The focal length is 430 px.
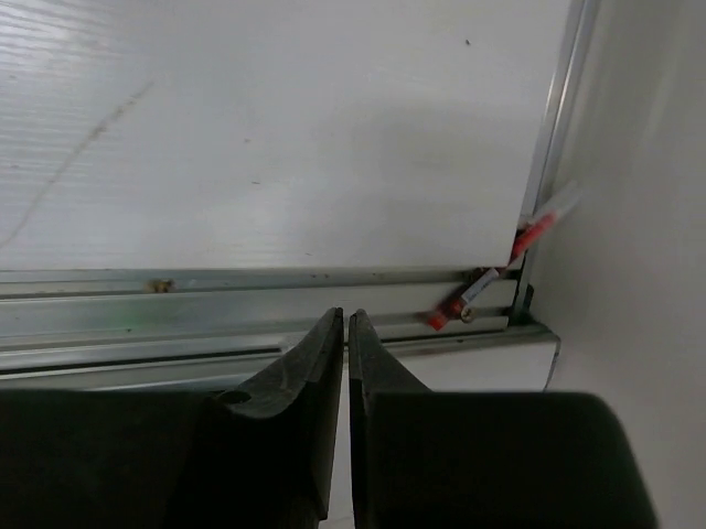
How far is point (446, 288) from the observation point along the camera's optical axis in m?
0.290

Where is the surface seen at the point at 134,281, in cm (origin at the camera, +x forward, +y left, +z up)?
(21.7, 11.5, -1.0)

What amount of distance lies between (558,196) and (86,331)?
300mm

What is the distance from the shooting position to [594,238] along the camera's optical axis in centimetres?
28.9

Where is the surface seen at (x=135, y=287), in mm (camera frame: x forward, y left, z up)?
(219, 116, -13)

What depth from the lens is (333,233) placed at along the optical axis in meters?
0.235

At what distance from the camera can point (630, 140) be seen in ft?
0.860

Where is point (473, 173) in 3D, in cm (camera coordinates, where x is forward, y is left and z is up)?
(24.7, -6.3, 5.0)

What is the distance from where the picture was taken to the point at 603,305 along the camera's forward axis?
283 mm

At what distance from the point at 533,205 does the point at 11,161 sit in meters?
0.286

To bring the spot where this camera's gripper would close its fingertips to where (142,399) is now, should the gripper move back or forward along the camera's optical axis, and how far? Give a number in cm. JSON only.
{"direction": "back", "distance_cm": 11.6}

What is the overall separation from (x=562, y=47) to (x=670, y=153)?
0.087 meters

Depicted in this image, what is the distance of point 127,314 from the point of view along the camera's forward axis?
0.223m

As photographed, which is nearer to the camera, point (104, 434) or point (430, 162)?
point (104, 434)

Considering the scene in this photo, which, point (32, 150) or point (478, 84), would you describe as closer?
point (32, 150)

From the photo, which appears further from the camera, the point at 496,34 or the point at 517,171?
the point at 517,171

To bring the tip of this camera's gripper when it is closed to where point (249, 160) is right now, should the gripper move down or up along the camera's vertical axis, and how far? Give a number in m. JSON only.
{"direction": "up", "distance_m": 0.067}

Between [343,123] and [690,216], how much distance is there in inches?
7.56

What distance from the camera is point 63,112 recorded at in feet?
0.580

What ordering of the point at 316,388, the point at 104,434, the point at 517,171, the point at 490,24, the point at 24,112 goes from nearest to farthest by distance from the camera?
the point at 104,434, the point at 316,388, the point at 24,112, the point at 490,24, the point at 517,171

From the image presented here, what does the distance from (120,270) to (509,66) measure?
0.225 metres

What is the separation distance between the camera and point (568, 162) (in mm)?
302

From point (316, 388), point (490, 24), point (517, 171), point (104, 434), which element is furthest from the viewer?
point (517, 171)

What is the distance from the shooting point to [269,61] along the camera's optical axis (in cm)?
19.3

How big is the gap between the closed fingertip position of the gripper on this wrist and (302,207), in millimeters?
92

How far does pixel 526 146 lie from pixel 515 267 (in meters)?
0.090

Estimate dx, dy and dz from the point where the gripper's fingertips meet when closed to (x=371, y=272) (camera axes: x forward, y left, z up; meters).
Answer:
(0.116, -0.011, 0.012)
